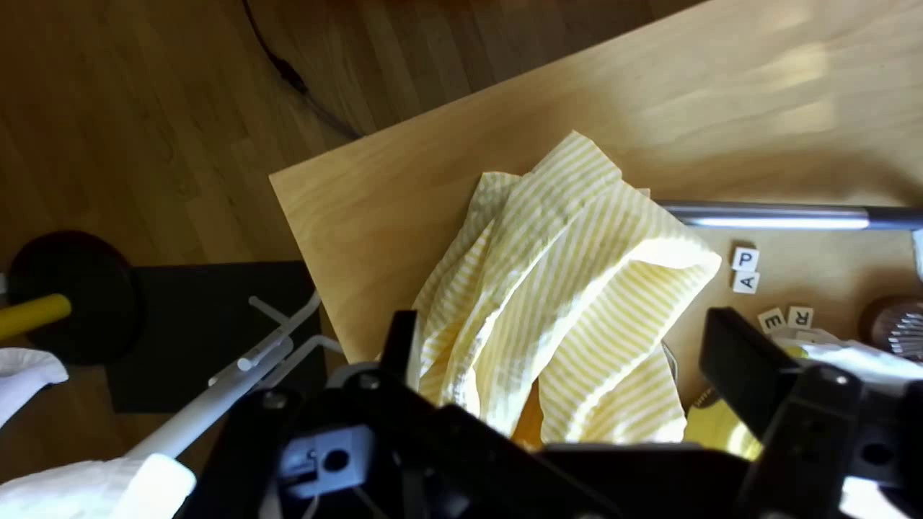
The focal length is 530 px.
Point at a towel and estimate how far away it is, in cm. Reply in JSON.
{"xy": [568, 276], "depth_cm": 36.2}
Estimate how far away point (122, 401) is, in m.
1.43
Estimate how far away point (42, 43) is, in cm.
122.6
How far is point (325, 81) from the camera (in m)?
1.19
